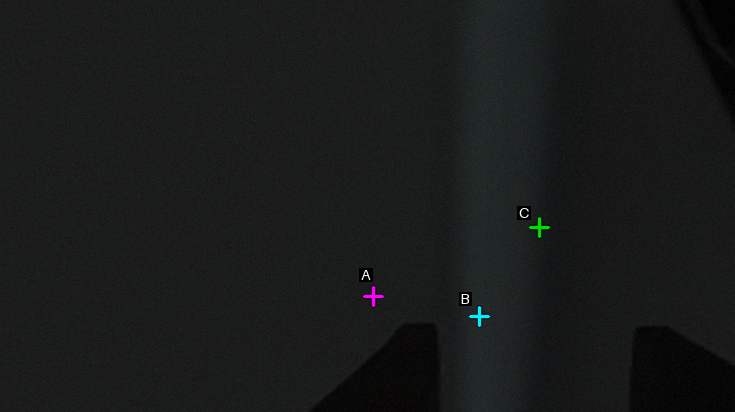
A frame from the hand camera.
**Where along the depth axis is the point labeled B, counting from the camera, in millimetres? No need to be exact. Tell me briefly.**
The point labeled B lies at roughly 179 millimetres from the camera.

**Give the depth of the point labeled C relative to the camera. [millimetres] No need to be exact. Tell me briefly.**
The distance from the camera to the point labeled C is 188 millimetres.

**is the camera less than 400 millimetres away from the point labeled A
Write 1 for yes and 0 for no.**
1

